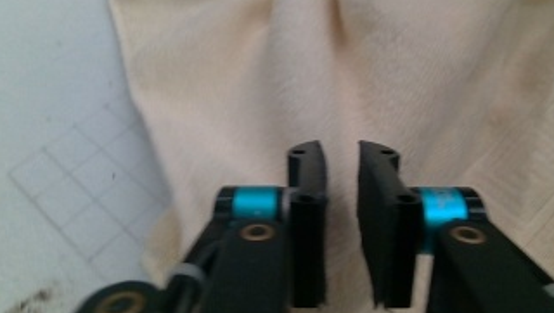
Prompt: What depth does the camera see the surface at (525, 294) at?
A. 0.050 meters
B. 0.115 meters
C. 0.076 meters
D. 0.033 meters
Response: A

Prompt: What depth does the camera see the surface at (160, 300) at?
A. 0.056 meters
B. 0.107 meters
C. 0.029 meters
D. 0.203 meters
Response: A

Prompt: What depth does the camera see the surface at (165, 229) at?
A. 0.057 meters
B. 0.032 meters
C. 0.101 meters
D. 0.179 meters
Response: D

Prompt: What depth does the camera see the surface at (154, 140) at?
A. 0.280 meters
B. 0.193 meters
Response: B

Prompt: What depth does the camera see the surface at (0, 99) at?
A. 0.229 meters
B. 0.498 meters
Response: A

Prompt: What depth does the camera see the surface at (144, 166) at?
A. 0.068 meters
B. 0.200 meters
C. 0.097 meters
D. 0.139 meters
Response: B

